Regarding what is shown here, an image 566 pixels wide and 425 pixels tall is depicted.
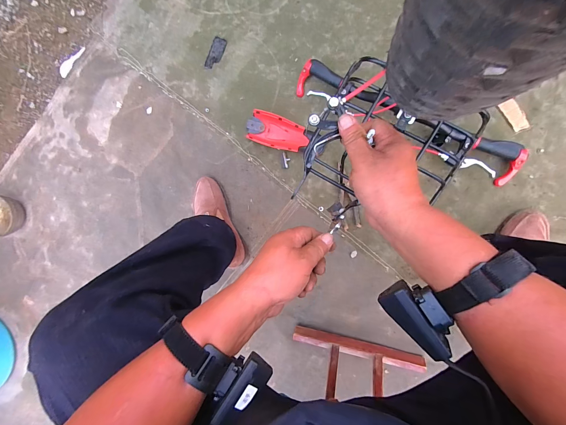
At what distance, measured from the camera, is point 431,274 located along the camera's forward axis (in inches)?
9.74

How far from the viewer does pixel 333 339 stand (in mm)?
681

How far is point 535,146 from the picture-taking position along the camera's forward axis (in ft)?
1.994

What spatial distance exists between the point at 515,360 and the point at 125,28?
106.0 centimetres

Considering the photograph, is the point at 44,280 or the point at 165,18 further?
the point at 44,280

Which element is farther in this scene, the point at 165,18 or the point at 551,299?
the point at 165,18

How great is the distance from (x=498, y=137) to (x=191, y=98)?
0.768 m

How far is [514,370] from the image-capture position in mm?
205

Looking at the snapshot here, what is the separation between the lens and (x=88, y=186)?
0.831m

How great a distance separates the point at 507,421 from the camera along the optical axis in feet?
0.828

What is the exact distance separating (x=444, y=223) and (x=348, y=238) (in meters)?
0.451

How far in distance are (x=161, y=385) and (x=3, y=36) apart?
119.1 cm

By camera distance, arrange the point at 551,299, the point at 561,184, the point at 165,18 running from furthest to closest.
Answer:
1. the point at 165,18
2. the point at 561,184
3. the point at 551,299

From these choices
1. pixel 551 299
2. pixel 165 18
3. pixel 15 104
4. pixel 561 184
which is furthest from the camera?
pixel 15 104

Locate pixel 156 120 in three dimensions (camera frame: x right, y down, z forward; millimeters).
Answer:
(-362, -262, 789)

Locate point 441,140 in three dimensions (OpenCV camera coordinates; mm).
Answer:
(360, -163, 627)

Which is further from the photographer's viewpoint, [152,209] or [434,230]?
[152,209]

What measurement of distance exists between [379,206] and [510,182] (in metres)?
0.545

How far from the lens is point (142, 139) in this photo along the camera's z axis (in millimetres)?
796

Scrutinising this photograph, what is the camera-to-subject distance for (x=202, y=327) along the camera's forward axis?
0.878 ft

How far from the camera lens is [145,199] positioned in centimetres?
80.6

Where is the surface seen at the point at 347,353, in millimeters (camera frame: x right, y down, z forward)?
(153, 337, 657)

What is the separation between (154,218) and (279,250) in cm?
61.9
